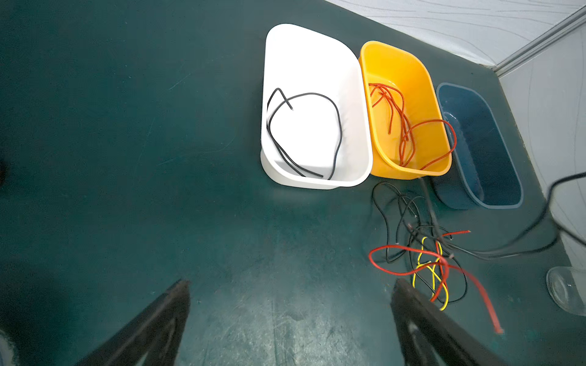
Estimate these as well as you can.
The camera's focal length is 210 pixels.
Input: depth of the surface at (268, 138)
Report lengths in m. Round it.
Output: 0.32
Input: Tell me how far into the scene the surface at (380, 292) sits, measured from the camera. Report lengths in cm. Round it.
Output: 31
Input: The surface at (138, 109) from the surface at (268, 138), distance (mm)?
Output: 180
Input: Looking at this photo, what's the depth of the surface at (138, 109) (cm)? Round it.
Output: 28
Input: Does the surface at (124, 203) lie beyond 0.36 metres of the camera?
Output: No.
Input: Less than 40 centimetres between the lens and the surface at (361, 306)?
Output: Yes.
